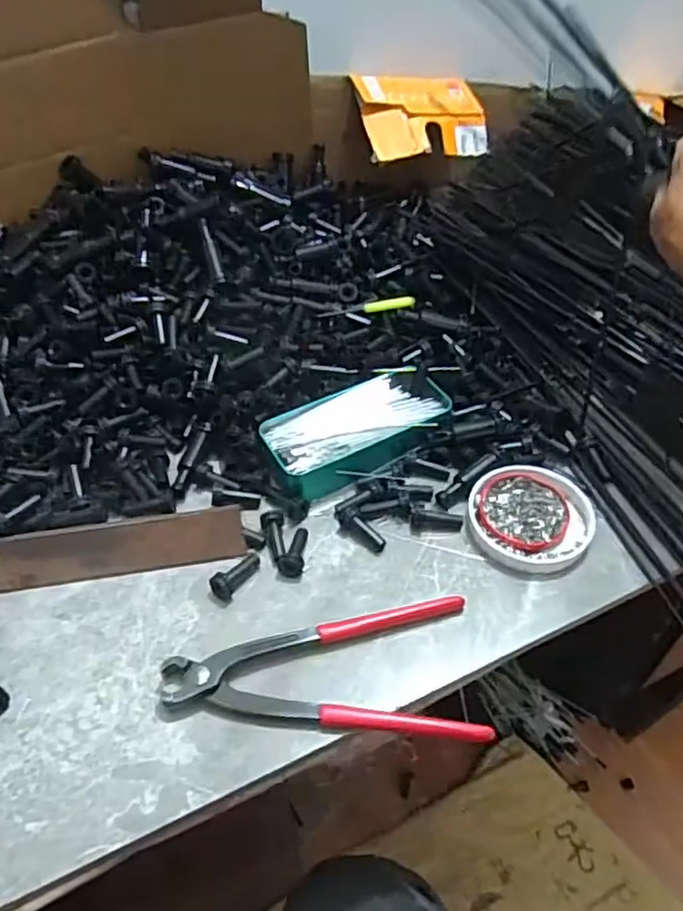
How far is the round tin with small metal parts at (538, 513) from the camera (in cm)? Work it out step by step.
Edges: (466, 520), (596, 520)
True size ~ 9.6 cm
Size in the image = 596 - 466 = 130 px
Focal length ~ 670 px
Depth = focal length * true size / size in the image = 670 * 9.6 / 130 = 49.5 cm
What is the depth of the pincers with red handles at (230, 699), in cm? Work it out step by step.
Edges: (161, 673), (465, 605)
True size ~ 19.1 cm
Size in the image = sqrt((465 - 161)**2 + (673 - 605)**2) = 312 px
Depth = focal length * true size / size in the image = 670 * 19.1 / 312 = 41.0 cm
